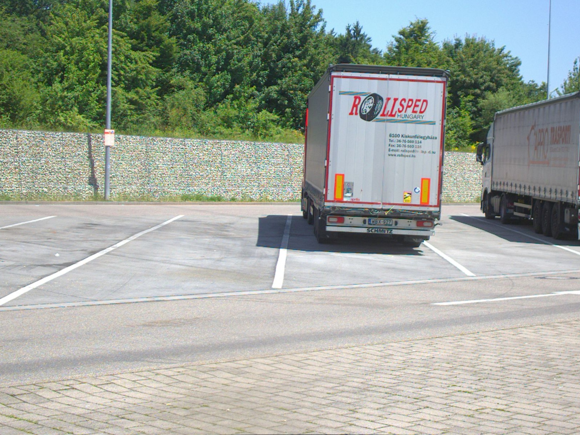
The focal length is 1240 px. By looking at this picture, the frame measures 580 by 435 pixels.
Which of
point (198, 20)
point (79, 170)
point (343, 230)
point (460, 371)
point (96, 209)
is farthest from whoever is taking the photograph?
point (198, 20)

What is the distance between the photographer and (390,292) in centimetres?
1866

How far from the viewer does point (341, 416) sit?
25.1 feet

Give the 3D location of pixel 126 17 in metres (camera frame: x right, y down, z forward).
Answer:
(-7.24, -8.79, 55.14)

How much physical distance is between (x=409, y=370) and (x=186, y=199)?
40533mm

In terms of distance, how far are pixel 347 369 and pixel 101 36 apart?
43.6 meters

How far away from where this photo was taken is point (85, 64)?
51.3 meters

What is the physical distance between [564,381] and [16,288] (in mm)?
10308

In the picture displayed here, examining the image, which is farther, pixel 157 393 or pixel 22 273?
pixel 22 273

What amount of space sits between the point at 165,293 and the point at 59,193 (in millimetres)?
29681

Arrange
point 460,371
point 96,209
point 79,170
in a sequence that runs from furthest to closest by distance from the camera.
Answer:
point 79,170, point 96,209, point 460,371

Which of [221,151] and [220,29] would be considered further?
[220,29]

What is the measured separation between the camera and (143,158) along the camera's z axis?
164 feet

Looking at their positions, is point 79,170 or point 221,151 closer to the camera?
point 79,170

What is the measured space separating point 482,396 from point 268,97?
50.4 meters

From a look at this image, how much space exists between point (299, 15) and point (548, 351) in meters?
52.6

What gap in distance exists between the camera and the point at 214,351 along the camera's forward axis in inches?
444

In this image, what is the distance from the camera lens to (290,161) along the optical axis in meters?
55.7

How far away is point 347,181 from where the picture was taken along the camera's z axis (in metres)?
26.5

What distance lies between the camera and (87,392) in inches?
320

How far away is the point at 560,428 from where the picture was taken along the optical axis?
7525 mm

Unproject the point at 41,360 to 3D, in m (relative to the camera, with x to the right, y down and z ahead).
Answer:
(-2.10, 1.20, 10.52)

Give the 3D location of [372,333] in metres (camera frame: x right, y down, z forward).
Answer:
(0.86, 1.20, 12.89)
